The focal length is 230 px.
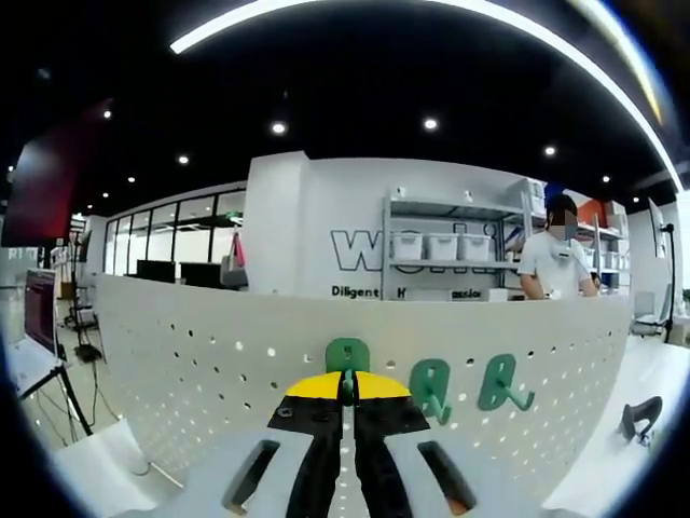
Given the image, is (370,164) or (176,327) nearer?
(176,327)

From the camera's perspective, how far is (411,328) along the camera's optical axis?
125mm

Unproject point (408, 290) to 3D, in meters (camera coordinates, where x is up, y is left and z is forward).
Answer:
(-0.252, -0.638, 2.381)

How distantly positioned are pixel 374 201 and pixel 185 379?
2617 millimetres

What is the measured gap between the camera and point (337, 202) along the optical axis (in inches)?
103.10

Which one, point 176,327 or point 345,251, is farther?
point 345,251

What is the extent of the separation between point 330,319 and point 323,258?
8.163 feet

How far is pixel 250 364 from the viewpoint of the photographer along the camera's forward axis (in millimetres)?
139

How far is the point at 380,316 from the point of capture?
128 millimetres

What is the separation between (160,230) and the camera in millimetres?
3507

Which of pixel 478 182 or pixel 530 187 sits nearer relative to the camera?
pixel 530 187

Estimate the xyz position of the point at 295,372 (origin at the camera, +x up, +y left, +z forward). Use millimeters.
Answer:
(-68, 34, 134)

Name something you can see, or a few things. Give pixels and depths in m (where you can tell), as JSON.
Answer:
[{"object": "white pegboard", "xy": [183, 356], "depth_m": 0.148}, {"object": "person", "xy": [555, 259]}, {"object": "white desk", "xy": [604, 475]}, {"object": "dark hook", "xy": [639, 418]}, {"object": "small green plastic hook", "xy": [348, 356], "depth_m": 0.126}, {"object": "shelves", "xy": [454, 254], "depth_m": 1.902}]

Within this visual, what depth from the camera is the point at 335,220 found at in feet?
8.558

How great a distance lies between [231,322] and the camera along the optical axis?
5.54 inches

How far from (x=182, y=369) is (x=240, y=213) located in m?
3.592

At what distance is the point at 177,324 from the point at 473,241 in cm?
214.5

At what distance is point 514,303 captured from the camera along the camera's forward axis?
117 mm
